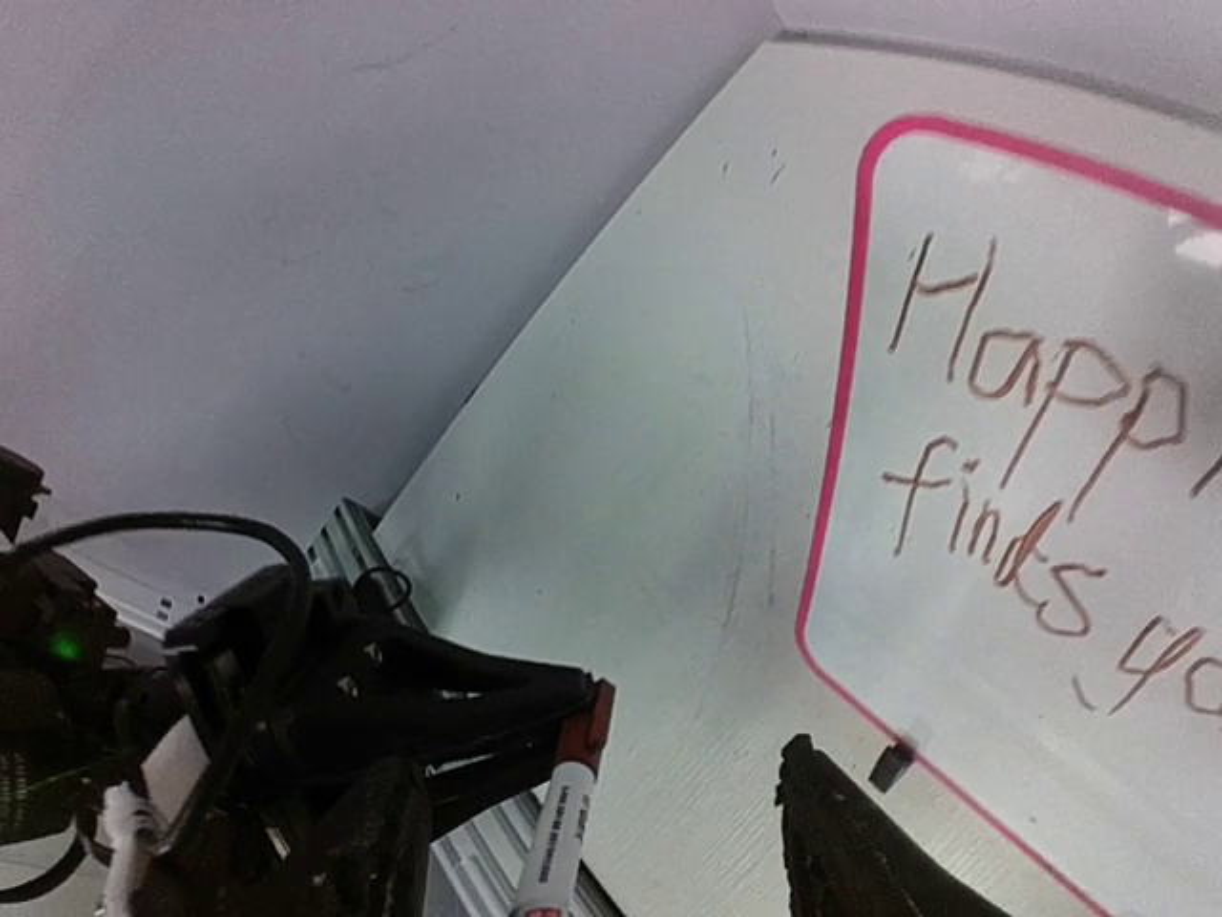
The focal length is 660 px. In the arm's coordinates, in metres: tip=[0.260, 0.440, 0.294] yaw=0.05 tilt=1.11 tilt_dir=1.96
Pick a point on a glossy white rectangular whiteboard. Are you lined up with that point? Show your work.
Glossy white rectangular whiteboard: pixel (1012, 606)
Going straight down, the gripper lands at: (901, 784)
Gap right in the picture ≈ 0.071 m
Gap up in the picture ≈ 0.054 m
Picture right, in the arm's axes = (cos(yaw), sin(yaw)) = (cos(0.05), sin(0.05)) = (0.999, 0.050)
Picture up, in the arm's axes = (-sin(yaw), cos(yaw)) = (-0.050, 0.999)
Move = gap right × picture right + gap up × picture up = 0.071 × (0.999, 0.050) + 0.054 × (-0.050, 0.999) = (0.068, 0.057) m
New position = tip + move = (0.260, 0.440) + (0.068, 0.057) = (0.328, 0.497) m
Distance to move = √(0.068² + 0.057²) = 0.089 m
Lined up (within 0.02 m)? 0.089 ≥ 0.02, so no
